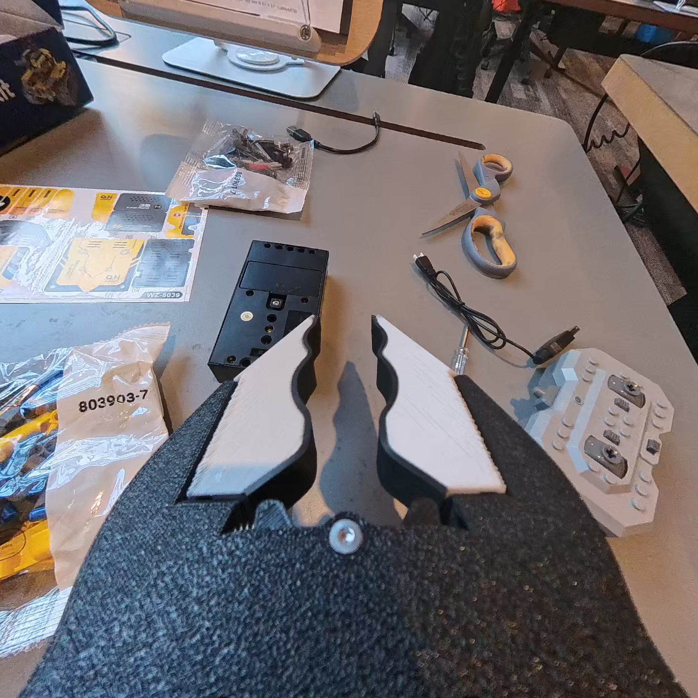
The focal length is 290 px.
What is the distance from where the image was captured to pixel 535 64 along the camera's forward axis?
289.3 centimetres

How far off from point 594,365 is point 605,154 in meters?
2.823

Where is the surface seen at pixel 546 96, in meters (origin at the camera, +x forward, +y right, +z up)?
(2.473, 1.665, 2.129)

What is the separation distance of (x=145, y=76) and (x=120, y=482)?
508 mm

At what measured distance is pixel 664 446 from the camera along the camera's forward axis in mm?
193

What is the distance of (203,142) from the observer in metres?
0.293

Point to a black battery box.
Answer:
(272, 302)

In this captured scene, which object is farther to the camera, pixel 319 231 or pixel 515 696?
pixel 319 231

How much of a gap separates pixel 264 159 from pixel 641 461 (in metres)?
0.375

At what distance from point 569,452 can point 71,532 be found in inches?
8.85

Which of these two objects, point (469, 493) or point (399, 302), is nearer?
point (469, 493)

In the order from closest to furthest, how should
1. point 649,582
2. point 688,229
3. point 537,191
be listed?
point 649,582, point 688,229, point 537,191

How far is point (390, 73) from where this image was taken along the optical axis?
2.298 m

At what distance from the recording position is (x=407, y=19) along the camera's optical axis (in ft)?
9.233

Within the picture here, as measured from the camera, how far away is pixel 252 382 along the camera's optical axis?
93mm

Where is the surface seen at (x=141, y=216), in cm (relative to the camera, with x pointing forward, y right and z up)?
(24.6, -17.4, 11.2)

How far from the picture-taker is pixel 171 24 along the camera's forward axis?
32.0 cm

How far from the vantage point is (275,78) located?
0.417m
